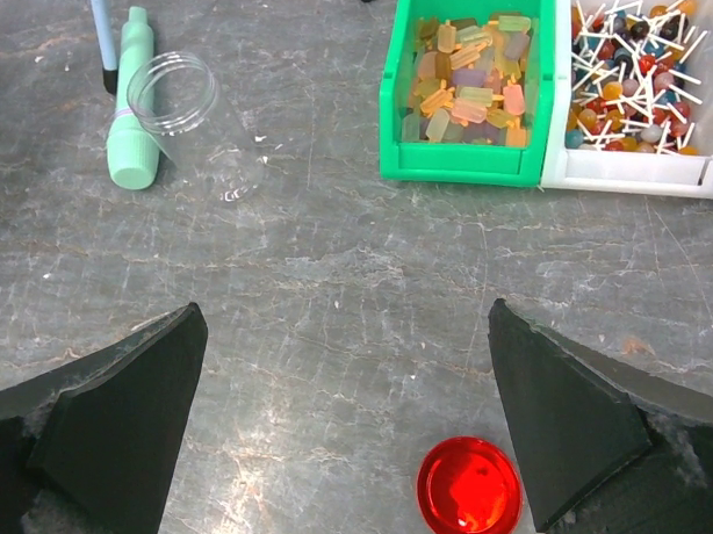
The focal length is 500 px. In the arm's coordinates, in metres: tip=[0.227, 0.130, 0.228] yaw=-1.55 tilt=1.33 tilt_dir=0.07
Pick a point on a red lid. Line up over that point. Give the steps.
Red lid: pixel (470, 503)
Where the gripper would land: (402, 415)
Error right in the image ≈ 0.041 m
Error up in the image ≈ -0.055 m
Image right, in the arm's axes = (cos(yaw), sin(yaw)) = (cos(-1.55), sin(-1.55)) = (0.021, -1.000)
Image up, in the arm's axes = (-sin(yaw), cos(yaw)) = (1.000, 0.021)
Move = error right × image right + error up × image up = 0.041 × (0.021, -1.000) + (-0.055) × (1.000, 0.021) = (-0.054, -0.042) m
Target = tip + move = (0.227, 0.130) + (-0.054, -0.042) = (0.173, 0.088) m
Distance to move = √((-0.054)² + (-0.042)²) = 0.068 m
Lined up before moving (within 0.02 m)? 0.068 ≥ 0.02, so no
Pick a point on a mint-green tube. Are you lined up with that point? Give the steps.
Mint-green tube: pixel (132, 149)
Where the gripper would land: (402, 415)
Error right in the image ≈ -0.222 m
Error up in the image ≈ 0.222 m
Image right, in the arm's axes = (cos(yaw), sin(yaw)) = (cos(-1.55), sin(-1.55)) = (0.021, -1.000)
Image up, in the arm's axes = (-sin(yaw), cos(yaw)) = (1.000, 0.021)
Move = error right × image right + error up × image up = -0.222 × (0.021, -1.000) + 0.222 × (1.000, 0.021) = (0.217, 0.227) m
Target = tip + move = (0.227, 0.130) + (0.217, 0.227) = (0.444, 0.357) m
Distance to move = √(0.217² + 0.227²) = 0.314 m
Lined up (within 0.02 m)? 0.314 ≥ 0.02, so no
